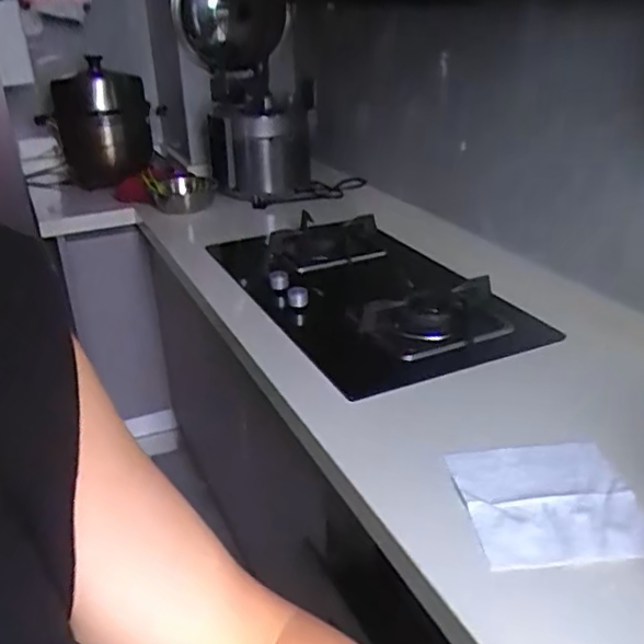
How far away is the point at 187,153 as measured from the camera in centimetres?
187.4

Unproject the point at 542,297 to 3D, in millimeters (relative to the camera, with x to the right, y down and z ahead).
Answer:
(396, -44, 1204)

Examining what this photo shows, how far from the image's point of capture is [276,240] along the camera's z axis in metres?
1.49

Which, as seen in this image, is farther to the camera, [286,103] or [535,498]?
[286,103]

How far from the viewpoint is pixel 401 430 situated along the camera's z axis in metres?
1.06

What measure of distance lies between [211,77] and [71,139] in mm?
424

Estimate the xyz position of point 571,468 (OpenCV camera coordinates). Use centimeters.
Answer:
(29.7, 17.4, 80.0)

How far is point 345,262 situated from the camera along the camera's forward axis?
4.541ft

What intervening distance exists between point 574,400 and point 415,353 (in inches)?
10.57

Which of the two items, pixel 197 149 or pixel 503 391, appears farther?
pixel 197 149

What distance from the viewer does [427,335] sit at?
1.10m

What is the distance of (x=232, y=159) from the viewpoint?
171.6 cm

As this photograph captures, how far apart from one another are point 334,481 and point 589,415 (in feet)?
1.60

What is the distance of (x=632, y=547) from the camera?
2.257 feet

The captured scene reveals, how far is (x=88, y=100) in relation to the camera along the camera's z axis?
5.778 feet

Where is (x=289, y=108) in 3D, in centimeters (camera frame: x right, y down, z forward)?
(-8.4, -55.7, 175.5)

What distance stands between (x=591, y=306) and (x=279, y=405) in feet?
1.88

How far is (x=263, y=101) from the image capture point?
168.4 cm

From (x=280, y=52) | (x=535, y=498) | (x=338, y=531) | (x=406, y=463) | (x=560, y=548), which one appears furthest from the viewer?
(x=280, y=52)

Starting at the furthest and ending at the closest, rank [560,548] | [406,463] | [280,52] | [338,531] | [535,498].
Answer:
[280,52] → [406,463] → [338,531] → [535,498] → [560,548]

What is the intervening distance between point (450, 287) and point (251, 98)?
78.4cm

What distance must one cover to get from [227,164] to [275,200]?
154mm

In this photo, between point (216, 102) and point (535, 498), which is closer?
point (535, 498)
